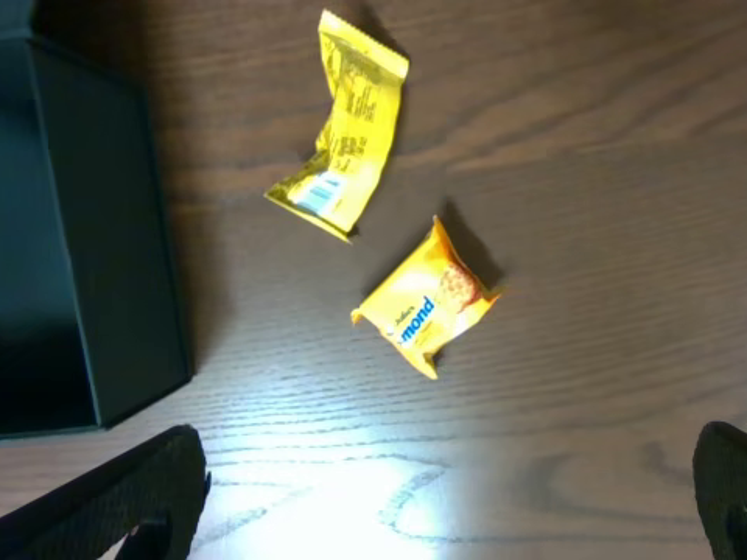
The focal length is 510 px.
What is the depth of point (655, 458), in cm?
31.2
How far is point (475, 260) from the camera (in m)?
0.302
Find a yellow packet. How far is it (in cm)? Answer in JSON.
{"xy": [327, 193], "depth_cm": 26.6}
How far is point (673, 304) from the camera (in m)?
0.303
